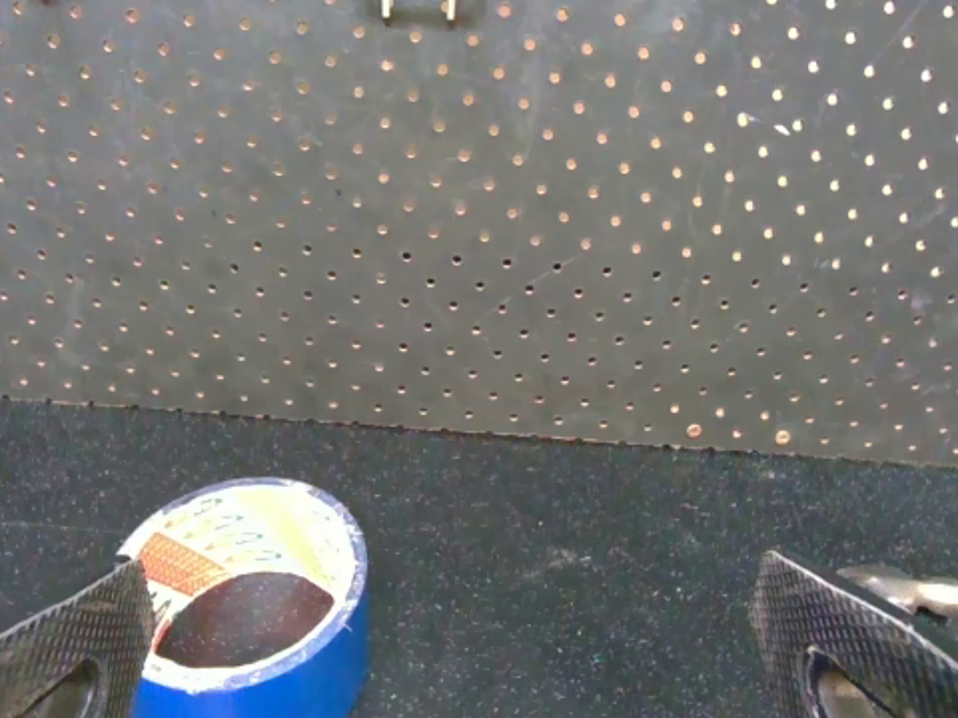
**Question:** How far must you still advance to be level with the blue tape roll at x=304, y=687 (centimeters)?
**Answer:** 5.5

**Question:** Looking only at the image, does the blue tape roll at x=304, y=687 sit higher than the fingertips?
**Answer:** no

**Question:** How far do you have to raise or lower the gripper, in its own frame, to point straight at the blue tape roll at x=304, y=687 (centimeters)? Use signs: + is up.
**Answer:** -10.8

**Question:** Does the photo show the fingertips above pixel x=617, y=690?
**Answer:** yes

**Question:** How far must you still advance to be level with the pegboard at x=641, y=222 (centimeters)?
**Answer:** 24.5

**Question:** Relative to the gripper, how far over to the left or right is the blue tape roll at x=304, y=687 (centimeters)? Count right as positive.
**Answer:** -4.7

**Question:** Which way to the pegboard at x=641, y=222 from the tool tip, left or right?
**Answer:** right

